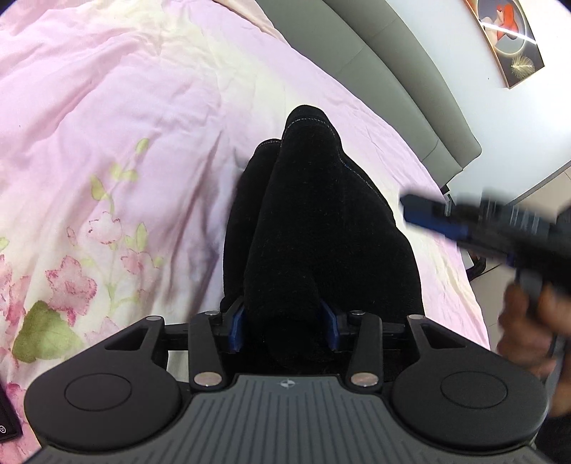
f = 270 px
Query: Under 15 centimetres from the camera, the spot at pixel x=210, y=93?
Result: Nope
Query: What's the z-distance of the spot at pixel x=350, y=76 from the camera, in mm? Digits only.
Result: 965
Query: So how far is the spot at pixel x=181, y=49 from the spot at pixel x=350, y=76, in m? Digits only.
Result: 0.874
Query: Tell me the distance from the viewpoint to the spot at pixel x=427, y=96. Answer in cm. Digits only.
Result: 104.2
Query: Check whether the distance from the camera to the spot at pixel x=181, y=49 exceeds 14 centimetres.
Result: Yep
